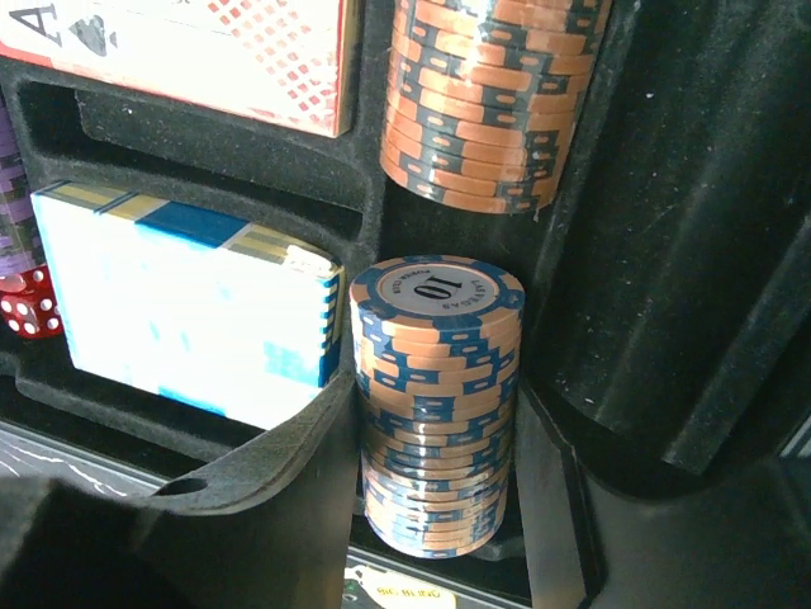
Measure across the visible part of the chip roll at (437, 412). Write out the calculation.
Actual span ≈ 7.8 cm
Opposite edges: (437, 256), (437, 558)
Apparent span = 558 − 256 = 302 px
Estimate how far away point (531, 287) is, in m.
0.137
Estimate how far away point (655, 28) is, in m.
0.113
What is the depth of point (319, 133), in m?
0.130
